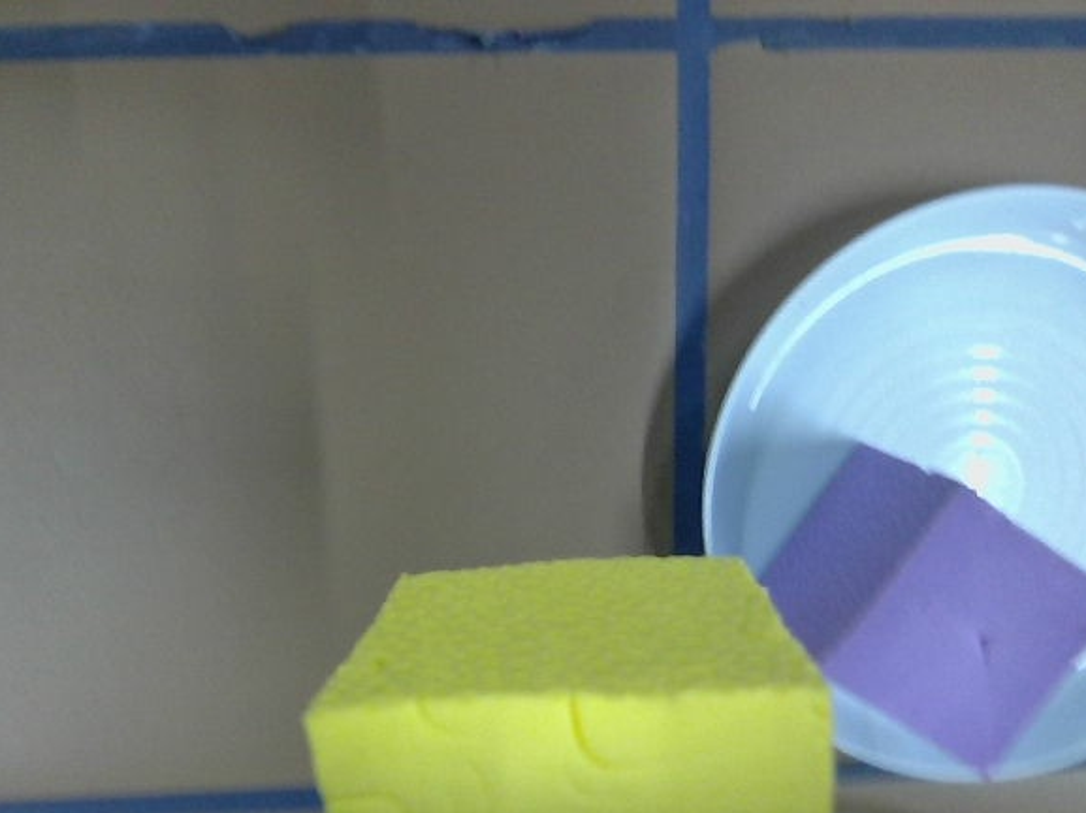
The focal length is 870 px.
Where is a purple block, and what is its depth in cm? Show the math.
Pixel: (926, 603)
Endpoints: (863, 696), (997, 510)
Apparent size = √((997 − 863)² + (696 − 510)²) = 229 px
Physical size ≈ 6.0 cm
Depth = focal length × physical size ÷ apparent size = 870 × 6.0 ÷ 229 = 22.8 cm
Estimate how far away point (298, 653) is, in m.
0.28
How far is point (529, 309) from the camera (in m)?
0.27
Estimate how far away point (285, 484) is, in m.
0.27
